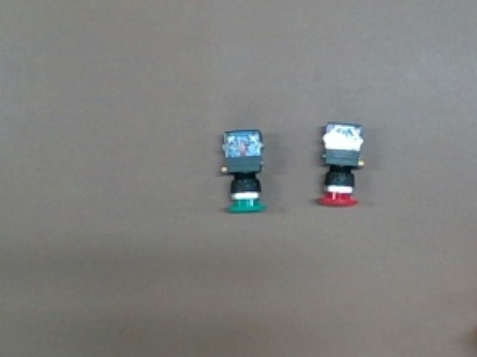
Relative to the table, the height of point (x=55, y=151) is 0.0 centimeters.
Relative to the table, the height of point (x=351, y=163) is 2.4 centimeters.
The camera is 62.4 centimeters above the table.
